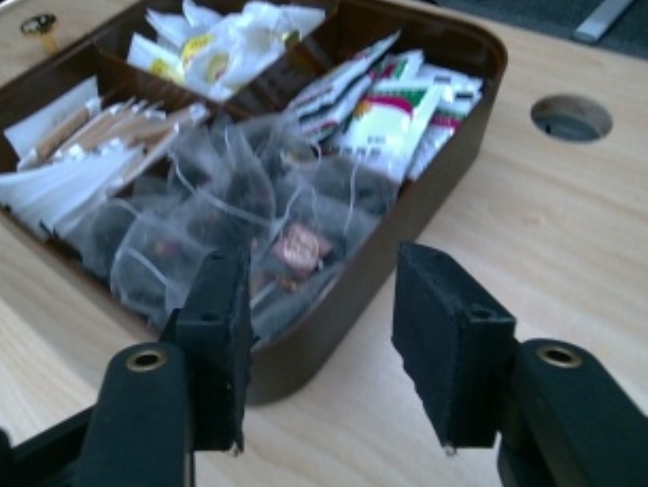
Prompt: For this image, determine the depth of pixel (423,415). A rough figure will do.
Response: ~21 cm

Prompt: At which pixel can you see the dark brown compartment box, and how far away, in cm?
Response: (428,183), 23 cm

